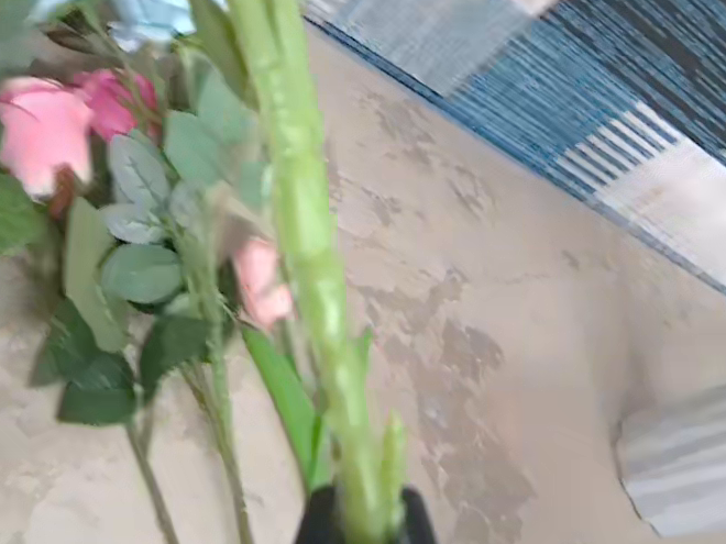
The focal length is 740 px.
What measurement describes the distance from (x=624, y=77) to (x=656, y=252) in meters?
0.219

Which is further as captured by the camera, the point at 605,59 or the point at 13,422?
the point at 605,59

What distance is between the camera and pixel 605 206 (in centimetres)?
74.7

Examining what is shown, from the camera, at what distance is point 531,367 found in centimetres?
57.5

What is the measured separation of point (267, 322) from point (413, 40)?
11.02 inches

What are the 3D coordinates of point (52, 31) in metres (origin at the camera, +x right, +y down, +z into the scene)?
(-0.167, -0.123, 0.387)

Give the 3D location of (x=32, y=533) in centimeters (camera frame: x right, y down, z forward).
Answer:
(-13.4, 9.5, 33.1)

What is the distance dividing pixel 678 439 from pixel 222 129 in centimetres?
39.8

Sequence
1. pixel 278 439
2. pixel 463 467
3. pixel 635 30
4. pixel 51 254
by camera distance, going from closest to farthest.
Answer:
pixel 51 254, pixel 278 439, pixel 463 467, pixel 635 30

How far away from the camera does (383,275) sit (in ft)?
1.670

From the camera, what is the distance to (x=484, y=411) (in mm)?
525

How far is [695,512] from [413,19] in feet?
1.320

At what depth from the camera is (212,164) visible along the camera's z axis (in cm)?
38.3

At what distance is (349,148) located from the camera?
53.1 centimetres

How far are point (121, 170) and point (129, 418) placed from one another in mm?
108

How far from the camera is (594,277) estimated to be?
0.677 meters

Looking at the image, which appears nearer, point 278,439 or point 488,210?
point 278,439

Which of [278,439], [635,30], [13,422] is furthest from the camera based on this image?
[635,30]

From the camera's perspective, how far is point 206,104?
1.236 feet

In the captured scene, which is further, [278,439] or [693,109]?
[693,109]

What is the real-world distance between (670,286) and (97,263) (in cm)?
59.4

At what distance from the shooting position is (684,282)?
784mm

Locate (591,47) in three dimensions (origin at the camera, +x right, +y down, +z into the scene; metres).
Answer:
(0.190, -0.176, 0.587)
